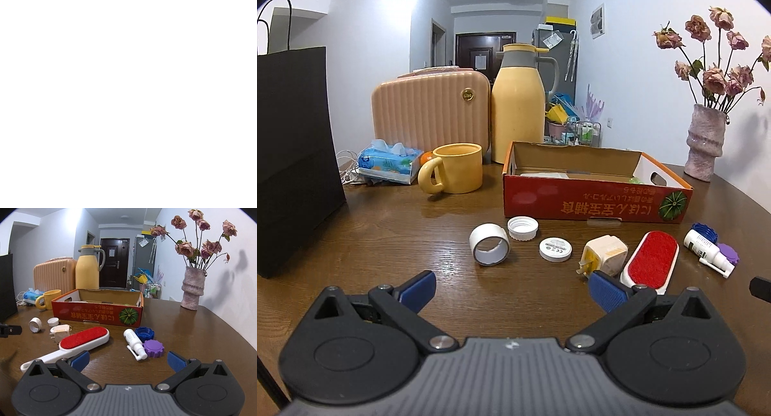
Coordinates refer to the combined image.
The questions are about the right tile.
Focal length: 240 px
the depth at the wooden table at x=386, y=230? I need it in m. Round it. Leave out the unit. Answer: 0.33
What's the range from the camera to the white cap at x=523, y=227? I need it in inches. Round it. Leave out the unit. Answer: 13
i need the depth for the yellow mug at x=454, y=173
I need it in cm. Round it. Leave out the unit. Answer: 42
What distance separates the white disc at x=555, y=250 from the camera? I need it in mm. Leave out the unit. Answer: 285
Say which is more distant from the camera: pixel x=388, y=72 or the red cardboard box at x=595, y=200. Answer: pixel x=388, y=72
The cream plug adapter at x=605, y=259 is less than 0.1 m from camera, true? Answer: nope
